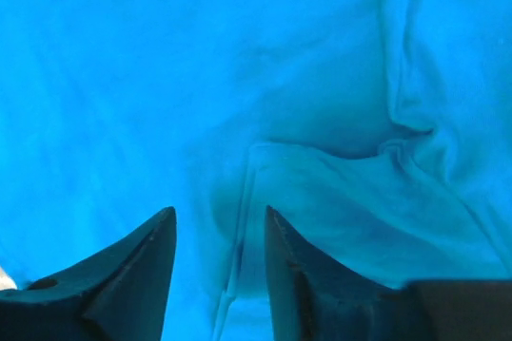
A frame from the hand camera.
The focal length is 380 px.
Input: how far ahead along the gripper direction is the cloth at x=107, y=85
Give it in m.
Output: 0.048 m.
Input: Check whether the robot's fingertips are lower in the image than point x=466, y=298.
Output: No.
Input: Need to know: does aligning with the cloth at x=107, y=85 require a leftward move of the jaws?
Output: Yes.
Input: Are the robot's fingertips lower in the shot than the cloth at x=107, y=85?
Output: Yes.
